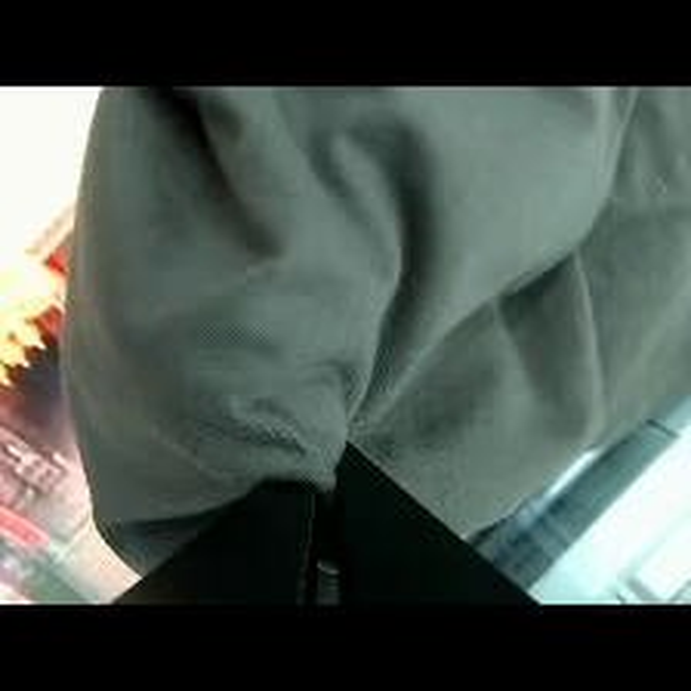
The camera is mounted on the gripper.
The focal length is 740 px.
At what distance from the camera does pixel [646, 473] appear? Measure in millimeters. 328 millimeters
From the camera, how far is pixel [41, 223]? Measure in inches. 8.3 inches
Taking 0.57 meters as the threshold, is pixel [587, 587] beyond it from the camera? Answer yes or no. no
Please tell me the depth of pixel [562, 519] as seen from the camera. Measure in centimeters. 32.8 centimeters
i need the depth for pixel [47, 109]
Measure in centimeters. 20.2 centimeters
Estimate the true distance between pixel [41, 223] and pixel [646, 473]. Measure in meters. 0.268 meters
